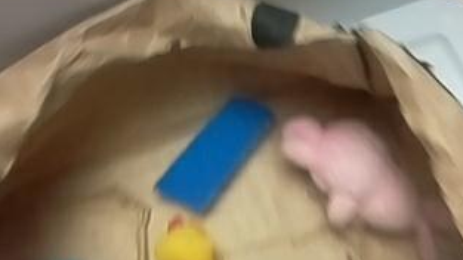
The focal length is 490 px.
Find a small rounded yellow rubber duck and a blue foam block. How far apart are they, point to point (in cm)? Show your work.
Small rounded yellow rubber duck: at (187, 254), depth: about 24.9 cm
Blue foam block: at (216, 154), depth: about 26.5 cm
Gap in the image plane: about 5.4 cm
Depth gap = 26.5 - 24.9 = 1.6 cm
Straight-line distance = sqrt(gap in the image plane^2 + depth gap^2) = sqrt(5.4^2 + 1.6^2) = 5.6 cm
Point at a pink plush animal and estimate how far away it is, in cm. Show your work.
Location: (348, 158)
Opposite edges: (332, 222), (395, 164)
Size in pixels = sqrt((395 - 332)^2 + (222 - 164)^2) = 86 px
Actual size: about 4.2 cm
Distance from the camera = focal length * actual size / size in pixels = 490 * 4.2 / 86 = 23.9 cm
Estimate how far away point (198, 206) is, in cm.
26.0
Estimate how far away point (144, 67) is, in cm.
24.2
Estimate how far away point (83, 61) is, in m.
0.202
